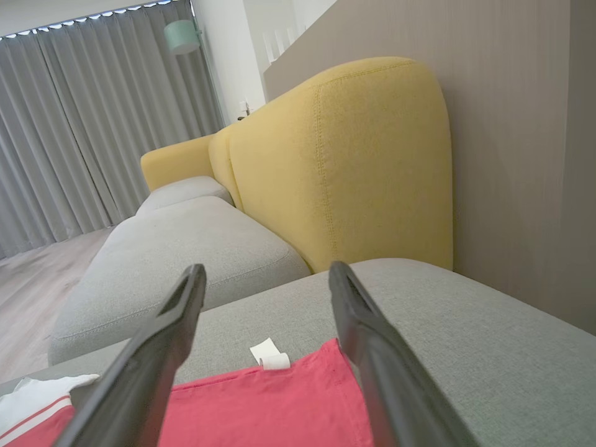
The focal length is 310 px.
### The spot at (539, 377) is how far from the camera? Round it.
About 10 in

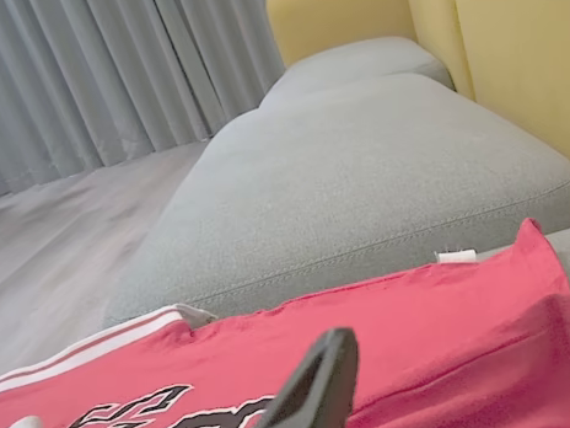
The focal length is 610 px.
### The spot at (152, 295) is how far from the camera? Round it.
About 26 in

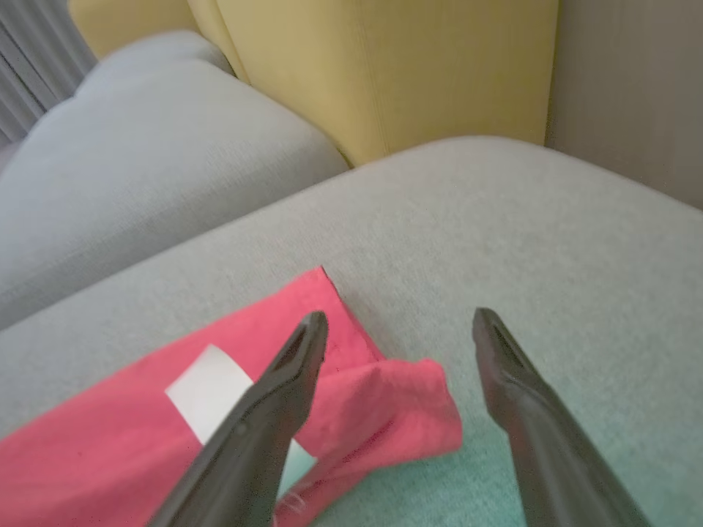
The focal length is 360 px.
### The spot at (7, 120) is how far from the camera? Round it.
About 111 in

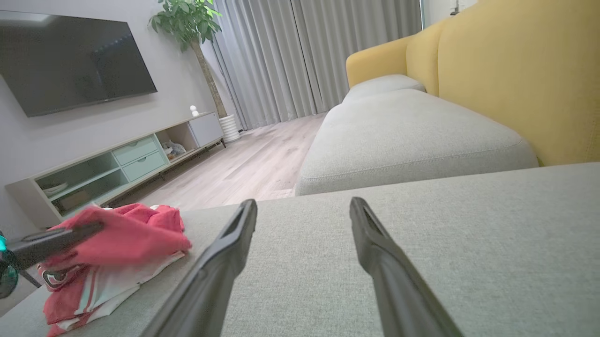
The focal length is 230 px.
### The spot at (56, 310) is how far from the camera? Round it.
About 10 in

